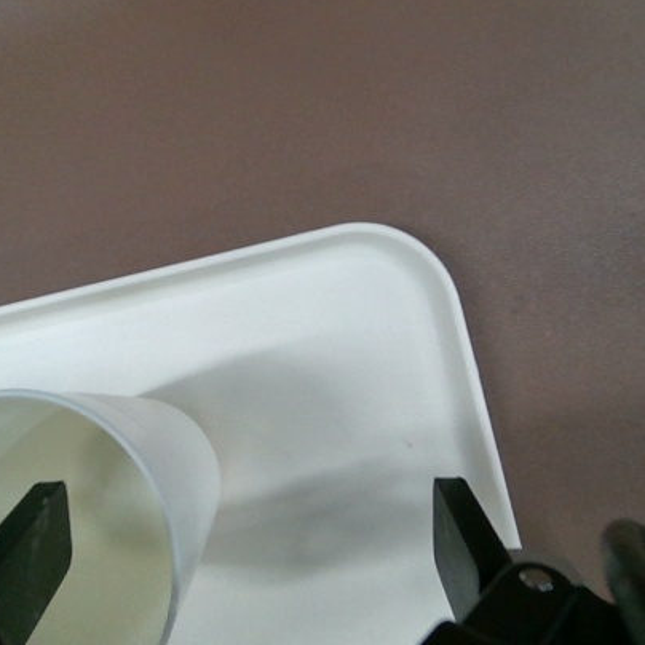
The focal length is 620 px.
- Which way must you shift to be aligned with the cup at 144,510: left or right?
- Pretty sure it's left.
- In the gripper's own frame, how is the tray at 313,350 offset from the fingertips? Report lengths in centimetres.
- Move the gripper 1.9 centimetres right, 2.3 centimetres up and 5.5 centimetres forward.
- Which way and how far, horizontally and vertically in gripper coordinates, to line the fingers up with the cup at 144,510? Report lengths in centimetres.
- To line the gripper up with the cup at 144,510 in its own frame, it should move 4.0 centimetres left and 3.1 centimetres down.
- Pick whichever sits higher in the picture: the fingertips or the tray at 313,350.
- In the picture, the tray at 313,350 appears higher than the fingertips.
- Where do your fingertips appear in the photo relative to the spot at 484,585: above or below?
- The fingertips appear above the spot at 484,585 in the photo.
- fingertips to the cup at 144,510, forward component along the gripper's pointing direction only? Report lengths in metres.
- Roughly 0.046 metres.
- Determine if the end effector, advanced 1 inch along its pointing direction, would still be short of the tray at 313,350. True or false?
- True.
